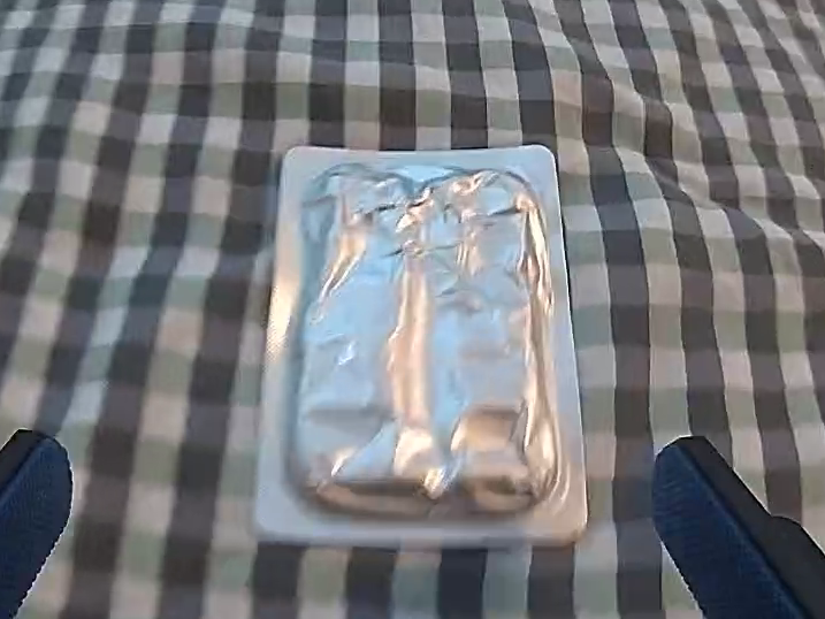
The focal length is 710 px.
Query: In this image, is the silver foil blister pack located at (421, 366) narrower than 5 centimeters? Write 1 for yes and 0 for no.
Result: 0
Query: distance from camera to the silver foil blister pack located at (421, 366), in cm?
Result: The depth is 15 centimeters.
